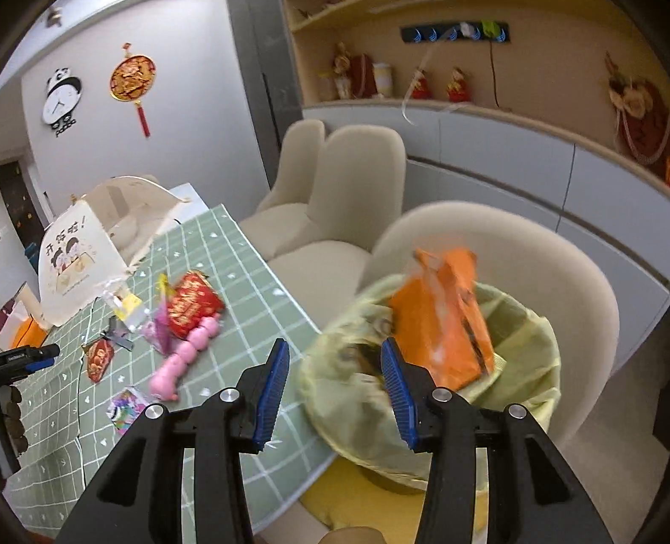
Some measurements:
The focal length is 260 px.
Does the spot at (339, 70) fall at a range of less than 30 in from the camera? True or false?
false

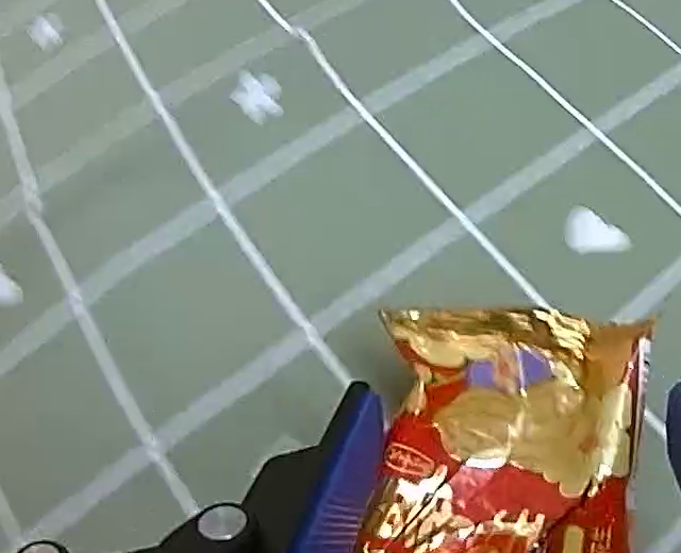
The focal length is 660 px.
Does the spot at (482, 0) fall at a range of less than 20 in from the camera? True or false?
true

